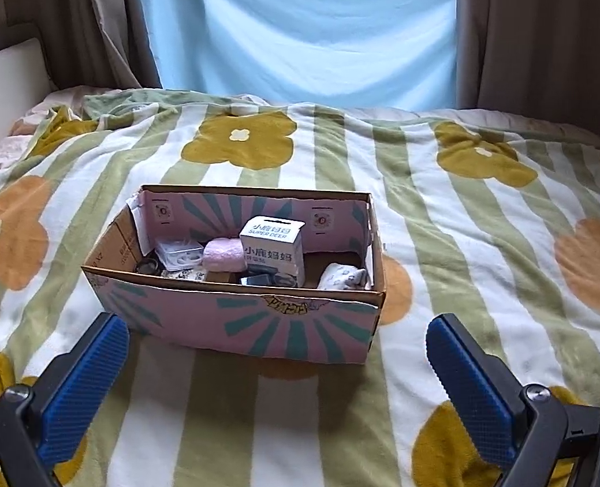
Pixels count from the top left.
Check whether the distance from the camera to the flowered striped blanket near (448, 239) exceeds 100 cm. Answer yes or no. No
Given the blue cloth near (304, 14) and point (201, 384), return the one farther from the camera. The blue cloth near (304, 14)
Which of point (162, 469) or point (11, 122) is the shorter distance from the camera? Point (162, 469)
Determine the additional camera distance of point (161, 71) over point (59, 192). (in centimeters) 58.7 cm
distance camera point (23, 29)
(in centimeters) 74.5 cm
